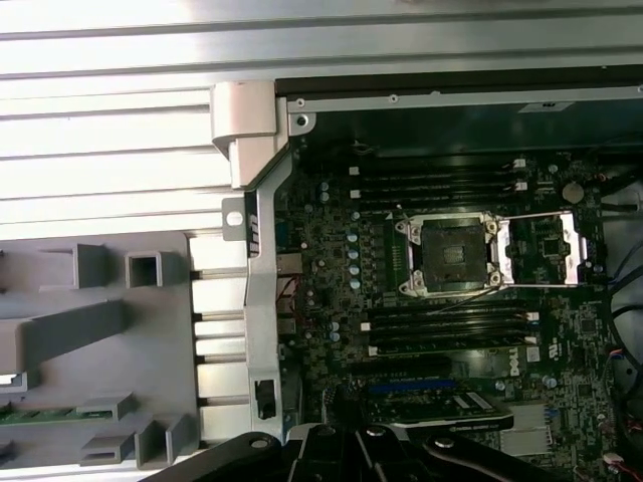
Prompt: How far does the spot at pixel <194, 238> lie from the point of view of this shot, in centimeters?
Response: Approximately 37.6 centimeters.

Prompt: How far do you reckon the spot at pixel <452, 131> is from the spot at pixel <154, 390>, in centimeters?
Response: Approximately 33.9 centimeters.

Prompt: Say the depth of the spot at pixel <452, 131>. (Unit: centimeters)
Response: Approximately 28.4 centimeters.

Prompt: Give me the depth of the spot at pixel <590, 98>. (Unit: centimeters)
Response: Approximately 21.5 centimeters.

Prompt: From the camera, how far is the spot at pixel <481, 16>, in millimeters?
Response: Approximately 383 millimeters.

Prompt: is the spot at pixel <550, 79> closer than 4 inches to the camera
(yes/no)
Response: No.

